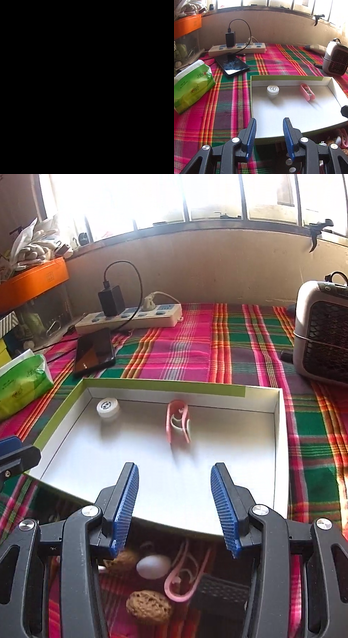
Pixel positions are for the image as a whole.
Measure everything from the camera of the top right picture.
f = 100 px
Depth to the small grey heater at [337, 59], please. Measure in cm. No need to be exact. The camera is separated from the small grey heater at [337, 59] by 29 cm.
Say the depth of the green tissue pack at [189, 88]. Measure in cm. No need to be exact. The z-distance from the camera to the green tissue pack at [189, 88] is 18 cm.
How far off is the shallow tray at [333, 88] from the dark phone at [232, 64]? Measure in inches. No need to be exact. distance from the dark phone at [232, 64] to the shallow tray at [333, 88] is roughly 13 in
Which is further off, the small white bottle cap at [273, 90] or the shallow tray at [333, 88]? Checking the small white bottle cap at [273, 90] against the shallow tray at [333, 88], the farther from the camera turns out to be the shallow tray.
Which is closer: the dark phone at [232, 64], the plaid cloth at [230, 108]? Comparing the dark phone at [232, 64] and the plaid cloth at [230, 108], the smaller distance from the camera belongs to the plaid cloth.
